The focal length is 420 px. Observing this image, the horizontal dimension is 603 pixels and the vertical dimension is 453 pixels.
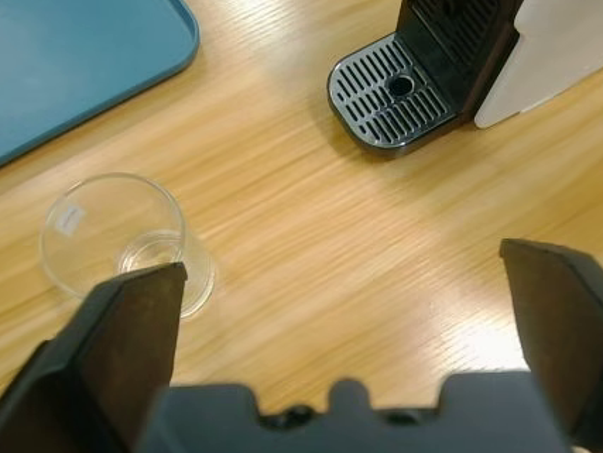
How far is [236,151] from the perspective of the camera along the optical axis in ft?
1.114

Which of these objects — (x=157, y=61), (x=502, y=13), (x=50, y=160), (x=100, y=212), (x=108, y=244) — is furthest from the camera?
(x=157, y=61)

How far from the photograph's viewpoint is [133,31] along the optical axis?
37.8 centimetres

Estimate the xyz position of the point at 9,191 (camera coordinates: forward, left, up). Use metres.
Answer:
(0.332, 0.212, 0.024)

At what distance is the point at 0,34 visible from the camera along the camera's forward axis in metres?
0.380

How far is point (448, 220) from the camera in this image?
31.5 centimetres

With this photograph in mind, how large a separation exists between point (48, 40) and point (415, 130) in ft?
0.985

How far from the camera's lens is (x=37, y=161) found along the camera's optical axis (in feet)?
1.114

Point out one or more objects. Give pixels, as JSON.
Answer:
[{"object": "glass", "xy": [124, 242]}]

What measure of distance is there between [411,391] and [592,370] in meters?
0.218

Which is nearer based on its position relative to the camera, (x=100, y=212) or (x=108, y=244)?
(x=100, y=212)

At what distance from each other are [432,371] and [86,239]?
26.3 cm

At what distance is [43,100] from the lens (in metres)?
0.356

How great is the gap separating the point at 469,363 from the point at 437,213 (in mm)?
114

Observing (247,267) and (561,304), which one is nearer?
(561,304)

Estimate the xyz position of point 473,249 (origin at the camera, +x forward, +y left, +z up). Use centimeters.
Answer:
(30.7, -12.9, -1.6)

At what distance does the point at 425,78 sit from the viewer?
12.90 inches

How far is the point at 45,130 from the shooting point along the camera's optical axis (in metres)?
0.337
